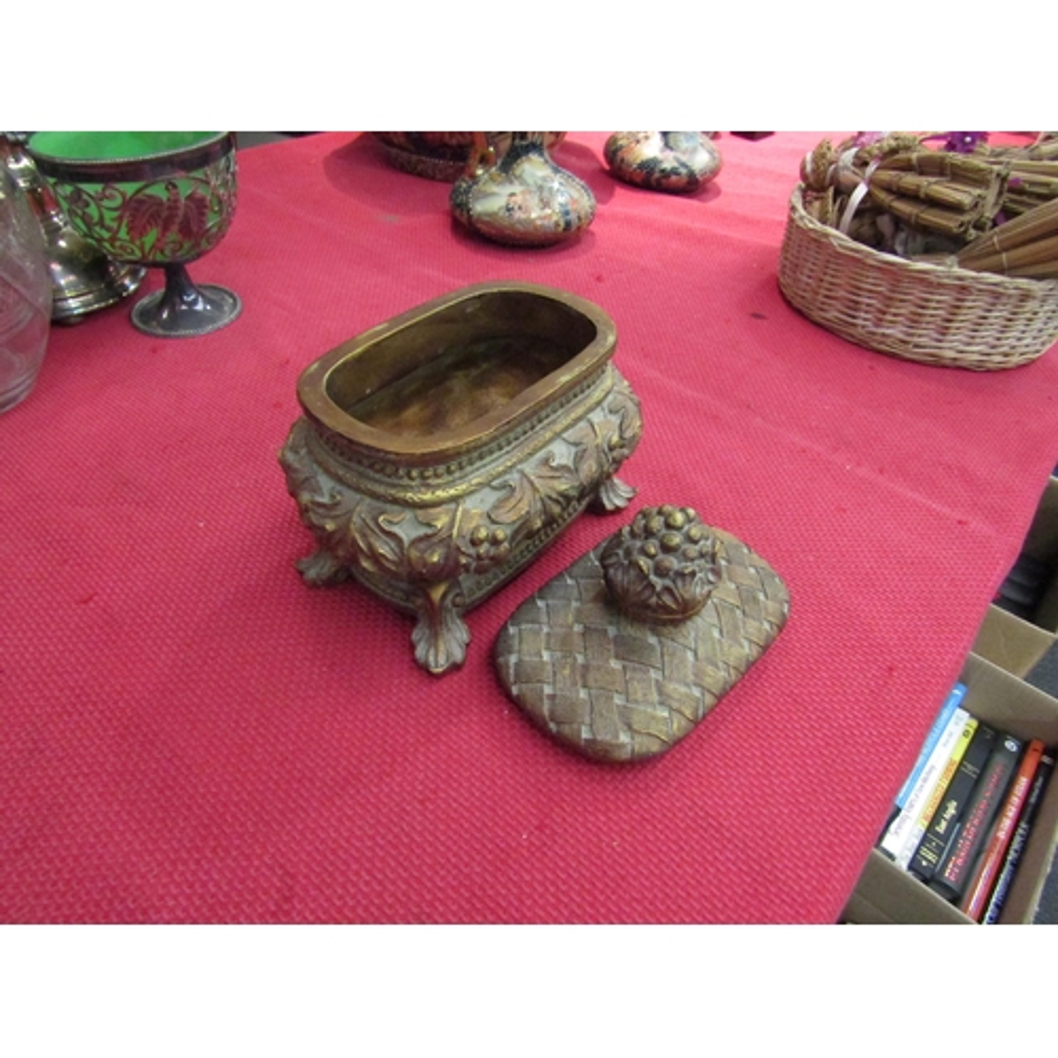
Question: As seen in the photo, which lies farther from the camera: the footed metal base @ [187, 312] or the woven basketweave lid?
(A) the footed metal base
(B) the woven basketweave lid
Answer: A

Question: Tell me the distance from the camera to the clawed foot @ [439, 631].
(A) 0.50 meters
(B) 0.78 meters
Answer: A

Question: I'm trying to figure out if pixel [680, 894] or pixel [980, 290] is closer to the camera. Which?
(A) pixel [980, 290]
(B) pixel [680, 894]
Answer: B

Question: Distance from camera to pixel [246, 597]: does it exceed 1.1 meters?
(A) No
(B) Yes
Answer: A

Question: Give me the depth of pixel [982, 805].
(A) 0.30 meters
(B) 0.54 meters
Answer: B

